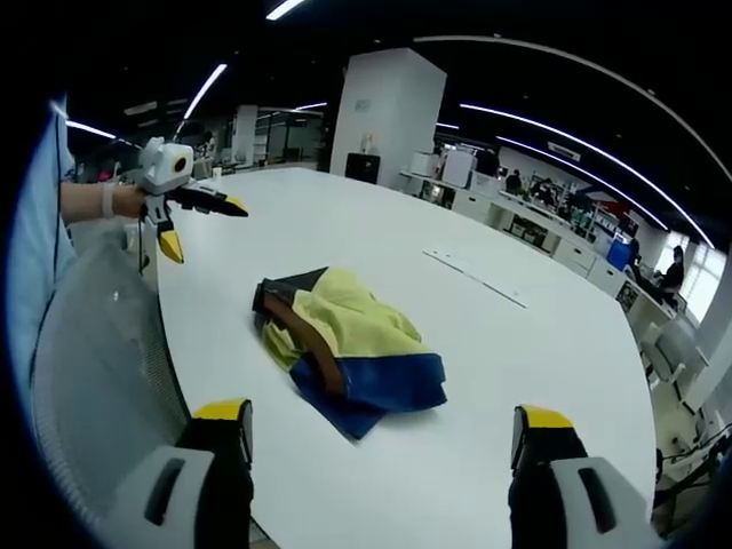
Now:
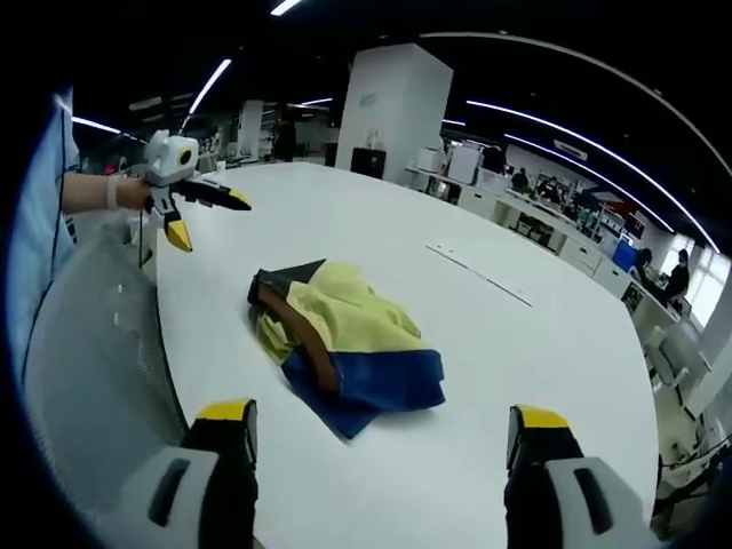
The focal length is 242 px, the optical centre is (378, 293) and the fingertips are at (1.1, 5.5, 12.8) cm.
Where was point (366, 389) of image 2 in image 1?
[372, 392]
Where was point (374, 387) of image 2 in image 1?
[380, 389]
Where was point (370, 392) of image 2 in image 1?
[375, 395]
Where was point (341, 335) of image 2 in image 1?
[347, 341]
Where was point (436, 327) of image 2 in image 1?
[436, 331]
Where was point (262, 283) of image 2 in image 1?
[267, 291]
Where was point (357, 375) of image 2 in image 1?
[363, 379]
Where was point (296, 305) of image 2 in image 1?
[302, 313]
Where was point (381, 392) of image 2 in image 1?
[386, 395]
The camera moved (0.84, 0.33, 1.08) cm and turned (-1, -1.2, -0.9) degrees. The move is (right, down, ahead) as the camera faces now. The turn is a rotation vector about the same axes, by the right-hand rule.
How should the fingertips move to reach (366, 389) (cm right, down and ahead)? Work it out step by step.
Same point in image 1: (372, 392)
Lens distortion: small
With the camera's turn undone = (372, 392) rotated by (1, 1.2, 0.9) degrees = (376, 387)
Disparity in x = 376 - 366 = 10 px
Pixels from centre = 376 - 378 = -2 px
Depth = (focal length · move right - pixels from centre · move ahead) / disparity = (242 · 0.84 - (-2) · 1.08) / 10 = (203.28 - (-2.16)) / 10 = 205.44 / 10 = 20.5 cm
Right of the camera ≈ -1.0 cm
Down from the camera ≈ 8.7 cm
From the fingertips = (right, down, depth) - fingertips = (-1.0, 8.7, 20.5) - (1.1, 5.5, 12.8) = (-2.1, 3.2, 7.7) cm
Between the fingers? no
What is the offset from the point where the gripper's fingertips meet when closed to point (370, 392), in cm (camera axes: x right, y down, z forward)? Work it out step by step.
Same point in image 1: (375, 395)
Lens distortion: small
With the camera's turn undone = (375, 395) rotated by (1, 1.2, 0.9) degrees = (379, 390)
Disparity in x = 379 - 370 = 9 px, too small to triangulate
Depth ≈ 21.3 cm
Right of the camera ≈ -0.8 cm
Down from the camera ≈ 9.4 cm
From the fingertips = (right, down, depth) - fingertips = (-0.8, 9.4, 21.3) - (1.1, 5.5, 12.8) = (-1.9, 3.9, 8.5) cm
Between the fingers? no
